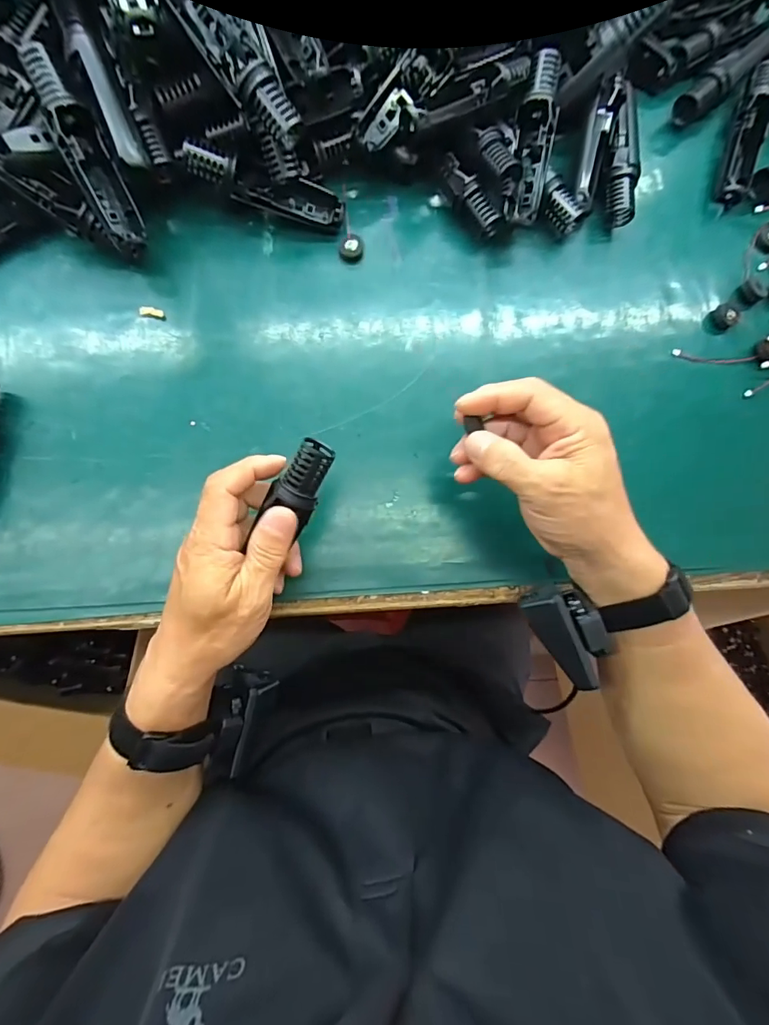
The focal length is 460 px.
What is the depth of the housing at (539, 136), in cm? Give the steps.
Edge pixels: (547, 47), (521, 226)
True span ≈ 14.4 cm
Span in pixels = √((547 - 521)² + (226 - 47)²) = 181 px
Depth = focal length × true span / span in pixels = 460 × 14.4 / 181 = 36.6 cm
